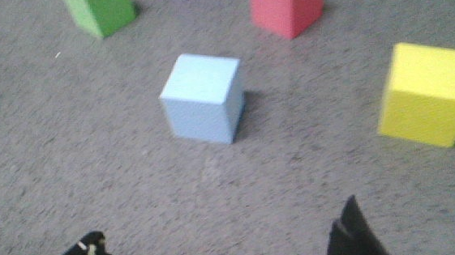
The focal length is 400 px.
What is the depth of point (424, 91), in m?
0.32
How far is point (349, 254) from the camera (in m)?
0.10
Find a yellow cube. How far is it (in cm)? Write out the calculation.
Location: (428, 90)
Edges: (421, 142), (436, 48)
Apparent size = √((436 − 421)² + (142 − 48)²) = 95 px
Real size ≈ 8.2 cm
Distance = focal length × real size / apparent size = 400 × 8.2 / 95 = 34.5 cm
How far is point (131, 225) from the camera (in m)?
0.34
